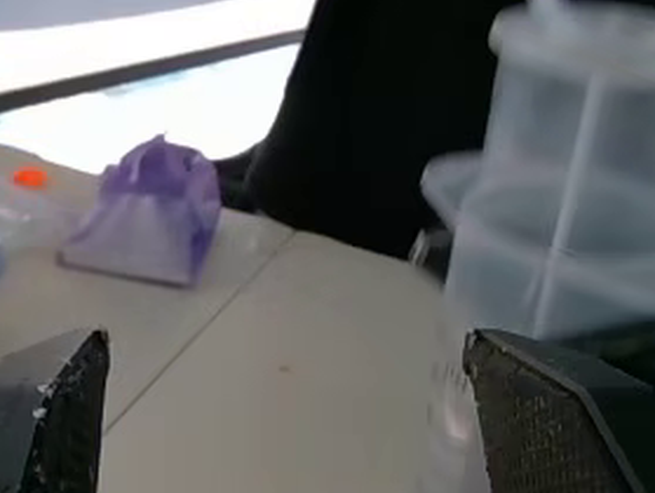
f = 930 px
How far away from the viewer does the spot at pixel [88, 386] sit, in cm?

8.6 cm from the camera.

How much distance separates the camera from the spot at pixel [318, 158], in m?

Looks like 0.826 m.

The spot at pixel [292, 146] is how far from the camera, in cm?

The spot at pixel [292, 146] sits about 83.8 cm away.

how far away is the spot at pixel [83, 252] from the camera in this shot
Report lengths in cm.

Roughly 62.8 cm from the viewpoint.

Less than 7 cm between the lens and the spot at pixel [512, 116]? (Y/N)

N.

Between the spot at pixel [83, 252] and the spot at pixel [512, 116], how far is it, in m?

Roughly 0.500 m in a straight line.

